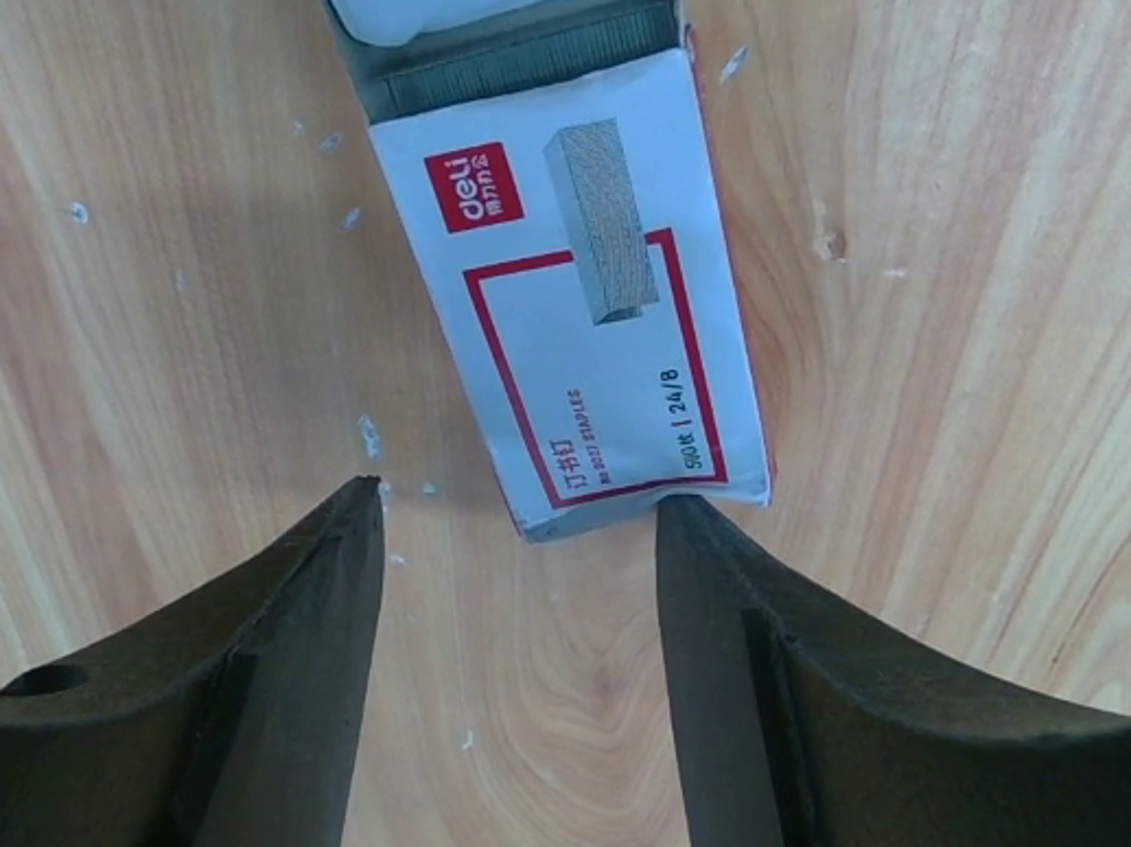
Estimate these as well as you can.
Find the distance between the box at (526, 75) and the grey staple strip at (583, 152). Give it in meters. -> 0.011
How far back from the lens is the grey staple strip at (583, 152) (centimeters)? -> 10.9
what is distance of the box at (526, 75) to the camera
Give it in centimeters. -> 10.6
